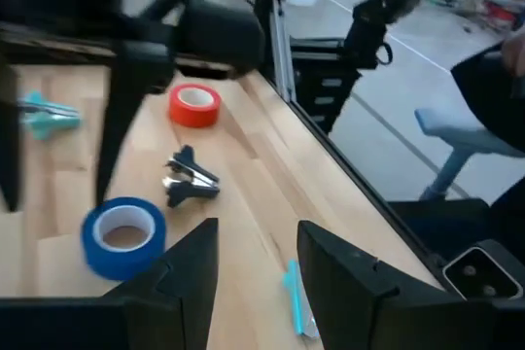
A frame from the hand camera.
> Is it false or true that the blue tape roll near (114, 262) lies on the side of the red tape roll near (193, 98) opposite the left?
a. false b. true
a
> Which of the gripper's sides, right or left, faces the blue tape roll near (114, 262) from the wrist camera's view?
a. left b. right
a
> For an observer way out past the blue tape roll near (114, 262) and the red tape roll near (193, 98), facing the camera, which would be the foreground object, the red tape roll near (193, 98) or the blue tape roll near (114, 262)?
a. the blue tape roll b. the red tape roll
b
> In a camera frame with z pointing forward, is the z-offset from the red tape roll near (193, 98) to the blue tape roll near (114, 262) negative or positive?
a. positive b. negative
b
